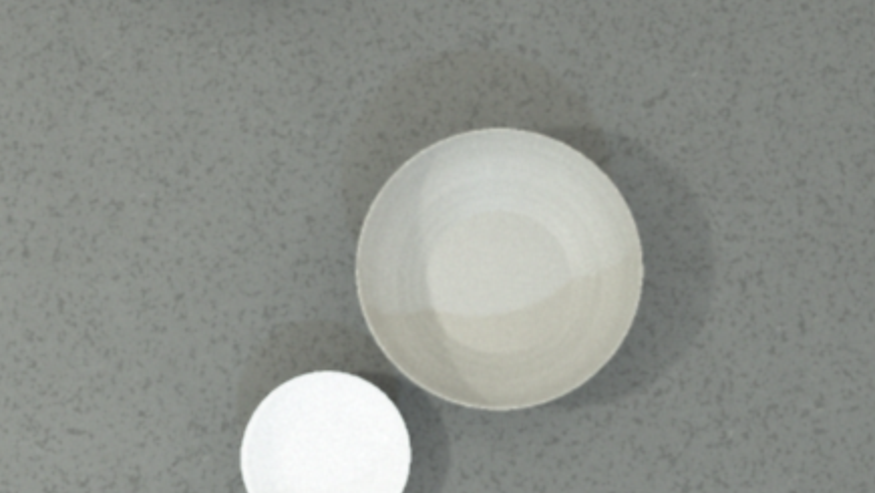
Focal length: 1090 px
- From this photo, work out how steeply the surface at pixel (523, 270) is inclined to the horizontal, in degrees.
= 0
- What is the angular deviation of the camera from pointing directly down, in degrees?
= 13
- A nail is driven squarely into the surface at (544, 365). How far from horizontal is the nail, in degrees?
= 53
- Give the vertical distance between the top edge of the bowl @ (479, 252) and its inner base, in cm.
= 4.8
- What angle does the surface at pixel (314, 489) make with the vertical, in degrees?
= 89
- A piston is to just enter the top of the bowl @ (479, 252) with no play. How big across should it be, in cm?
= 17.7
